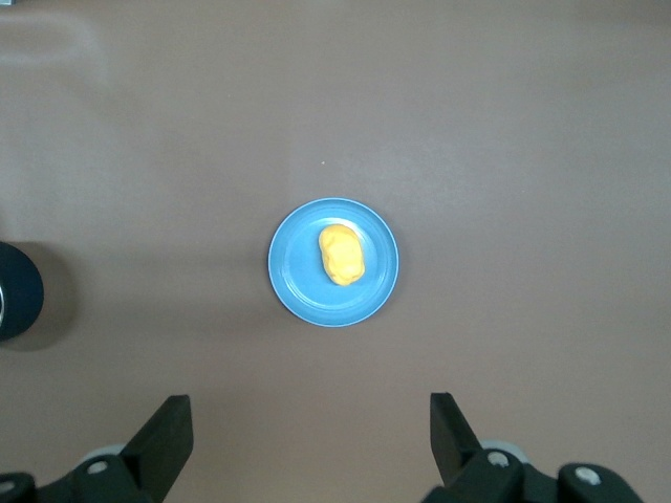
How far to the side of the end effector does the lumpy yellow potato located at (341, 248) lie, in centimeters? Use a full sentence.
The left/right gap between the gripper fingers and the lumpy yellow potato located at (341, 248) measures 1.9 centimeters right.
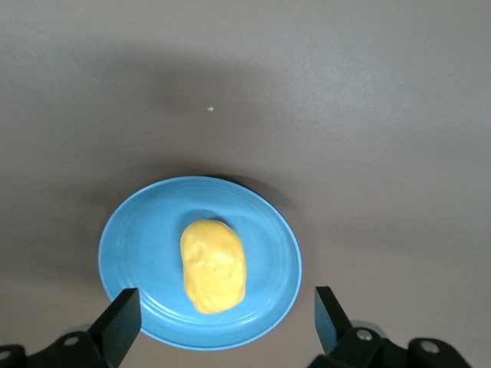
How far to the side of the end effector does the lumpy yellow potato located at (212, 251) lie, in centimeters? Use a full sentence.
The left/right gap between the gripper fingers and the lumpy yellow potato located at (212, 251) measures 1.9 centimeters left.
